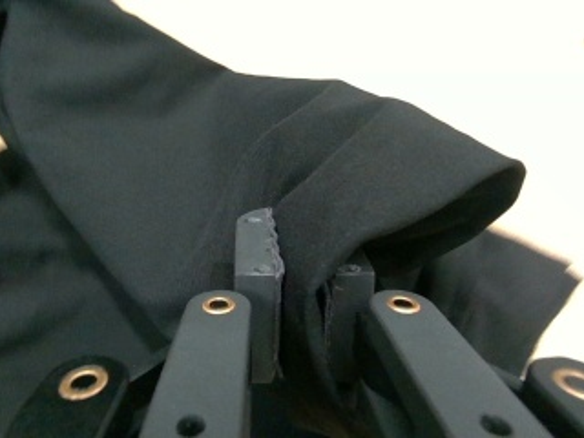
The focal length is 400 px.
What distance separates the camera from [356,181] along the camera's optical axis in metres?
0.097

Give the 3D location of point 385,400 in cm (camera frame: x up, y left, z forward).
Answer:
(-2.9, -1.5, 6.5)

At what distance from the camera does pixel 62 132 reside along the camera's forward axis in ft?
0.531

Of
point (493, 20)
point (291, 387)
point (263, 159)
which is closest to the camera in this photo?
point (291, 387)

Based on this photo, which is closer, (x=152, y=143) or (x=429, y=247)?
(x=429, y=247)

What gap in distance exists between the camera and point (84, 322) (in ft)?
0.536

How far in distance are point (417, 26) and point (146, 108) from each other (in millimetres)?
207

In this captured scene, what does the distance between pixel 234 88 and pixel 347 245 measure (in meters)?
0.093

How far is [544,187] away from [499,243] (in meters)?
0.048

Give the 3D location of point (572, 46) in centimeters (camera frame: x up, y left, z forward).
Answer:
(10.3, -16.6, 25.2)

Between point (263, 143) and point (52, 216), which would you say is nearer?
point (263, 143)

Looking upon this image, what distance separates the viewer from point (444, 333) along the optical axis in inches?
2.62

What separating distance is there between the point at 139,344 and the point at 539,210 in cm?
18.6

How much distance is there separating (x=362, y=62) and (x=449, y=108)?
0.217 feet

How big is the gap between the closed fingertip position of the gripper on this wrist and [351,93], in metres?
0.052

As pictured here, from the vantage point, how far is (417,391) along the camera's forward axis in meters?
0.055

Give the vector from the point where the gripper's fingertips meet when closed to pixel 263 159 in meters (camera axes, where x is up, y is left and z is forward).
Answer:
(0.027, 0.007, 0.009)

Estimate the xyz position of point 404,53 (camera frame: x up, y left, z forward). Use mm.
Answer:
(107, -72, 264)

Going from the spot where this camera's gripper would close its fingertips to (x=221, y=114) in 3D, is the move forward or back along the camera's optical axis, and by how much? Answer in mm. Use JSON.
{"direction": "forward", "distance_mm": 36}

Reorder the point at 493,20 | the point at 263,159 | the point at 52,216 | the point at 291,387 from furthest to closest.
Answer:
the point at 493,20 > the point at 52,216 > the point at 263,159 > the point at 291,387

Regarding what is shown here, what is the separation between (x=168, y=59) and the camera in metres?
0.165

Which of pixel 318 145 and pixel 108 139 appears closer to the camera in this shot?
pixel 318 145

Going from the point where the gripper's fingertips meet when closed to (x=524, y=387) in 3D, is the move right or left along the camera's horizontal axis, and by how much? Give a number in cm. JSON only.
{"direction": "right", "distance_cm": 3.6}

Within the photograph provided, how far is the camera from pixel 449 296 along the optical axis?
0.486ft

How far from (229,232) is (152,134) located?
69 millimetres

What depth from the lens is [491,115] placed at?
0.738ft

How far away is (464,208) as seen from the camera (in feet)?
0.341
